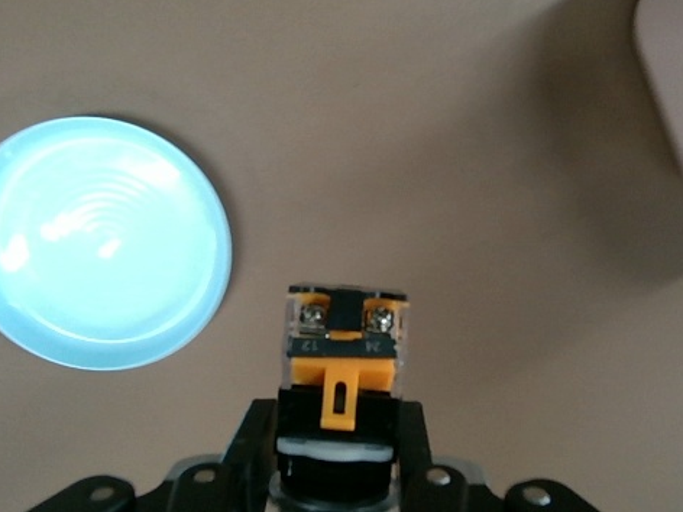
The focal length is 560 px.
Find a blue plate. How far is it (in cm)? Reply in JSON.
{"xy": [96, 248], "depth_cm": 40.9}
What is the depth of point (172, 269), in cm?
42.0
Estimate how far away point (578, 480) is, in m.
0.51
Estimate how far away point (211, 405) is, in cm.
45.2
